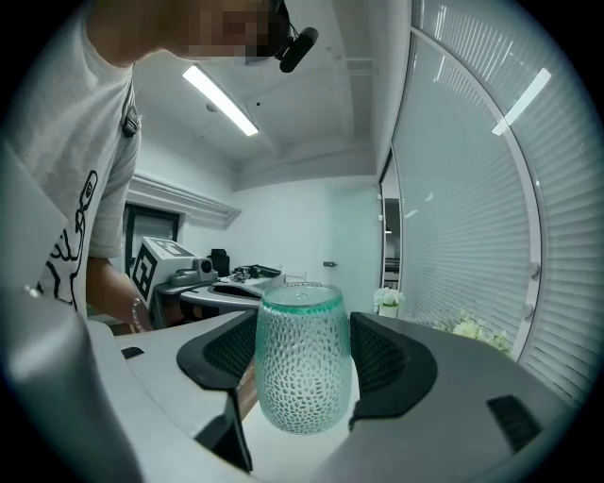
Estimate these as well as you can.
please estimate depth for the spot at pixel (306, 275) 240.3 cm.
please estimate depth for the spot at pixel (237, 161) 309.5 cm.
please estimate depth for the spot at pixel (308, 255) 241.6 cm.
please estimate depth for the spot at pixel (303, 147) 263.7 cm.
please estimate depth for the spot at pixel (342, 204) 227.9 cm.
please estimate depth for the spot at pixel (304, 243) 245.3 cm.
